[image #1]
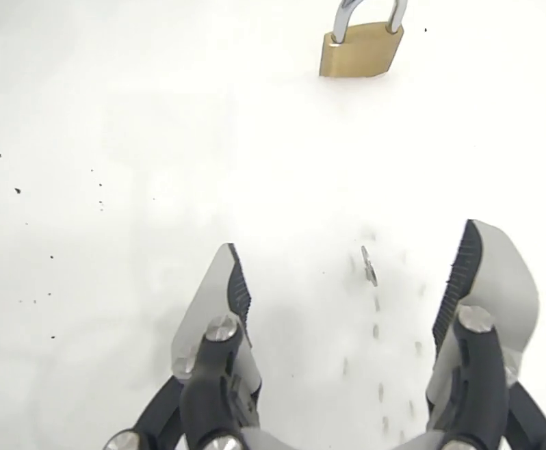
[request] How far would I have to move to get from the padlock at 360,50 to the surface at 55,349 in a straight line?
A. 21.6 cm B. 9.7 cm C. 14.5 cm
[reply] A
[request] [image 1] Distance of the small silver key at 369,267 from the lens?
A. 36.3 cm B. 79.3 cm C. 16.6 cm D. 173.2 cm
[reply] C
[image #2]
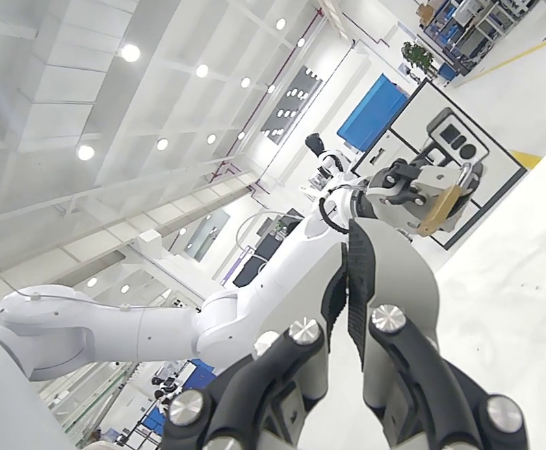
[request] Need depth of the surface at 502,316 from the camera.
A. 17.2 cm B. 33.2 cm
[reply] B
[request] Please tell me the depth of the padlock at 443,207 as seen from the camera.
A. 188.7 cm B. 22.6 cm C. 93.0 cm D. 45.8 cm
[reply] B
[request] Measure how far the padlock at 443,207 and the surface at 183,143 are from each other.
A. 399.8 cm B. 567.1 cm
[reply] B
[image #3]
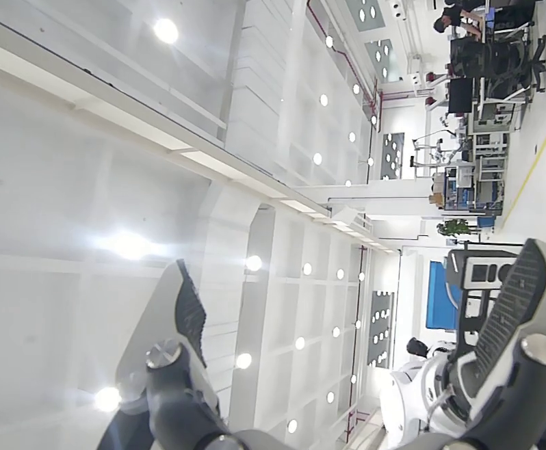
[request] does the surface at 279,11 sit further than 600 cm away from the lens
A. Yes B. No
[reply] B
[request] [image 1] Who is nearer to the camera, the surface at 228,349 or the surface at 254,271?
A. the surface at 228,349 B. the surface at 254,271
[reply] A
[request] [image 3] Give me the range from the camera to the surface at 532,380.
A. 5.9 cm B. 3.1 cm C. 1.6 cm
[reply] A
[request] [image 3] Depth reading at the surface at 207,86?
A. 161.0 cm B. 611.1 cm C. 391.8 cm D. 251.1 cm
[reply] C
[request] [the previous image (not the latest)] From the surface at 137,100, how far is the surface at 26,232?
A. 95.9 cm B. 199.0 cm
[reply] B
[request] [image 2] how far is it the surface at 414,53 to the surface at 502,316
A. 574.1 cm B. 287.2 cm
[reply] A
